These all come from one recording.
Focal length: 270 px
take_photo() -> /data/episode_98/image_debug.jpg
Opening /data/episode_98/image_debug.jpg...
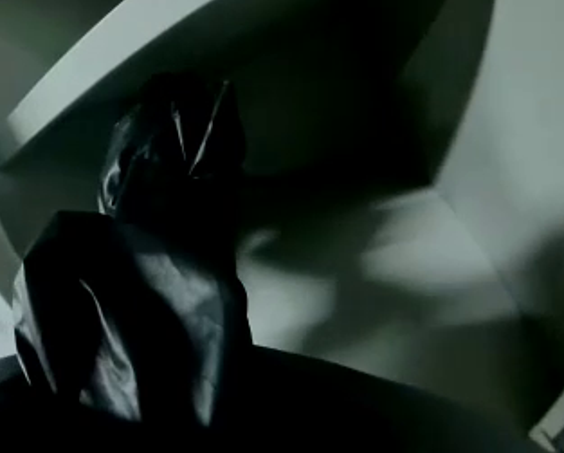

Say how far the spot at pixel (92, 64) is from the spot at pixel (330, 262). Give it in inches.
9 inches
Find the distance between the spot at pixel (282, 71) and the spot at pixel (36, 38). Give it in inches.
13 inches
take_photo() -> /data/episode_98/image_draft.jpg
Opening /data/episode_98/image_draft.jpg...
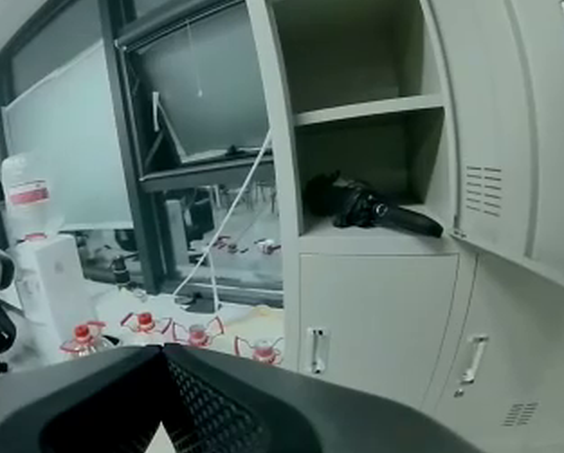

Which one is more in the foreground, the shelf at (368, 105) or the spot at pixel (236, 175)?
the shelf at (368, 105)
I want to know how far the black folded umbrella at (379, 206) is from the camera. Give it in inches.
19 inches
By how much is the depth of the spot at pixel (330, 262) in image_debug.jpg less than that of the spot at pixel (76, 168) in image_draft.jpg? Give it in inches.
50 inches
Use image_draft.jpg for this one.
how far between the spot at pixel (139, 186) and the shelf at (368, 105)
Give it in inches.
49 inches
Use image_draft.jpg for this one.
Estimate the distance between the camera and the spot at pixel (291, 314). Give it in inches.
21 inches
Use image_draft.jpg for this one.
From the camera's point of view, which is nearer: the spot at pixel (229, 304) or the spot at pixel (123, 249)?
the spot at pixel (229, 304)
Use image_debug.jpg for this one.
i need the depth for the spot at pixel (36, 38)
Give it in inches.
6 inches
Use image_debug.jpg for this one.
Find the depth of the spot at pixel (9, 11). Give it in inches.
5 inches
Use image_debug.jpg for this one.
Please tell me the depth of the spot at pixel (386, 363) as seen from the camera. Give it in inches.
6 inches
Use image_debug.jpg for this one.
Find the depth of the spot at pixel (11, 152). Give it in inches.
4 inches
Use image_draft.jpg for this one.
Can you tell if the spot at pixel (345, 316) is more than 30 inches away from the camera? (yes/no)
no
